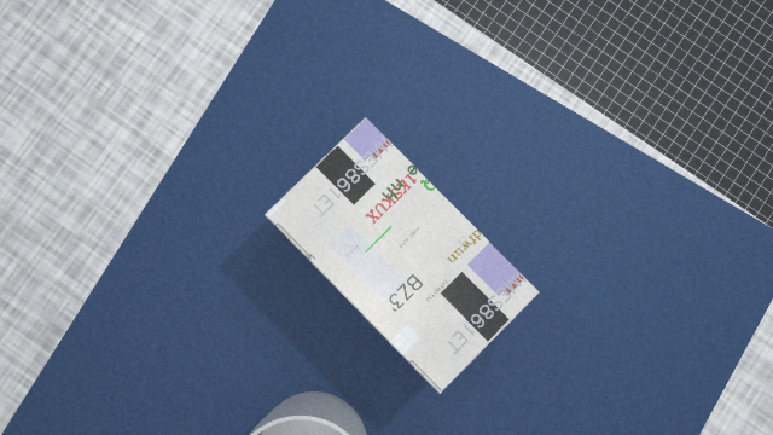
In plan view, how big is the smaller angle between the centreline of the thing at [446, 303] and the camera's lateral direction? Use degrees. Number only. 45
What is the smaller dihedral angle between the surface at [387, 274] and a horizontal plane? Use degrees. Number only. 0
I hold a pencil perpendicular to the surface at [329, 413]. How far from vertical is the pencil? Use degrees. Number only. 88
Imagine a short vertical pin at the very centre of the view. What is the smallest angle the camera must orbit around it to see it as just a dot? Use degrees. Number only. 4
